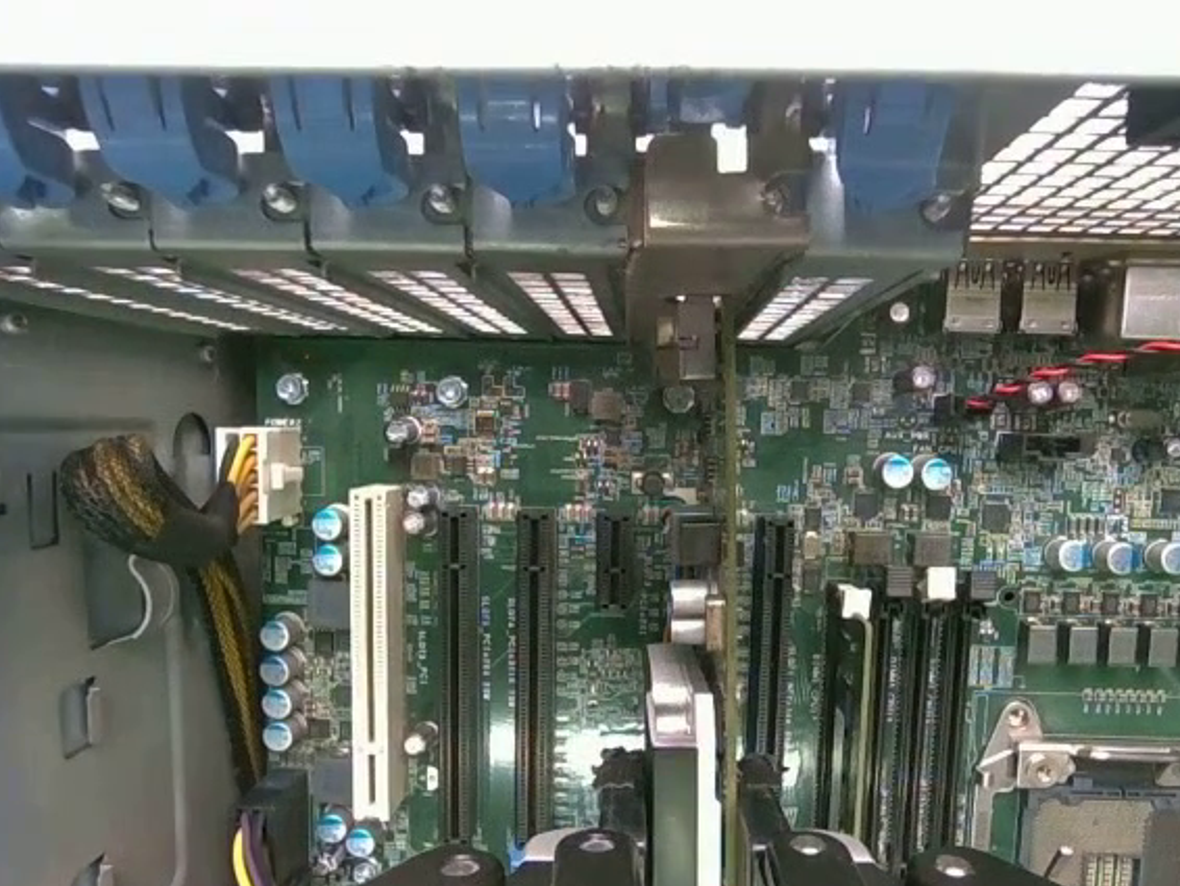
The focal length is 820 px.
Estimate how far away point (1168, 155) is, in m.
0.12
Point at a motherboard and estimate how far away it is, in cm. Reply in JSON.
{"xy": [1014, 609], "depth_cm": 21.6}
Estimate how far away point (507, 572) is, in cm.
21.8
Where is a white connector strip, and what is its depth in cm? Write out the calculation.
Location: (376, 505)
Endpoints: (375, 486), (378, 820)
Apparent size = √((378 − 375)² + (820 − 486)²) = 334 px
True size ≈ 8.6 cm
Depth = focal length × true size ÷ apparent size = 820 × 8.6 ÷ 334 = 21.1 cm
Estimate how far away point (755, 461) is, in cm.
21.4
